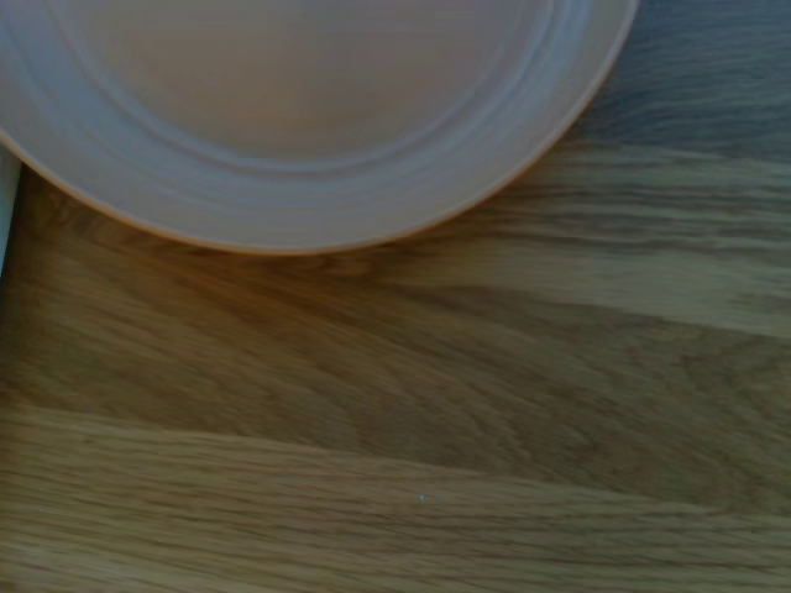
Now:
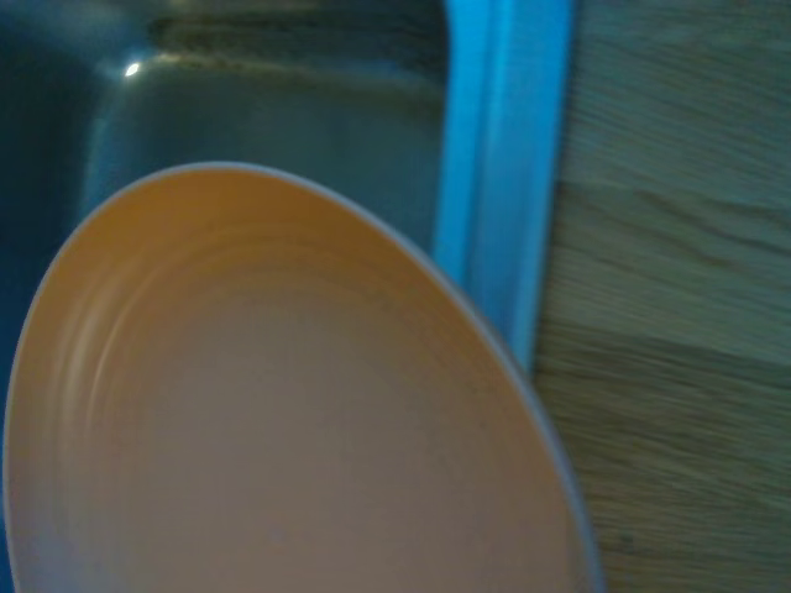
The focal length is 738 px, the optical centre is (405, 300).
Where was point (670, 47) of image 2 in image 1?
out of view
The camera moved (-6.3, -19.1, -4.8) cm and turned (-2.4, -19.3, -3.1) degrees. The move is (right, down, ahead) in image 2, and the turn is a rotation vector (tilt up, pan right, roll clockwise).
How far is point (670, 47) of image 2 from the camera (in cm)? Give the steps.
Same point in image 1: out of view, so can't triangulate
Depth by eye: about 28.4 cm
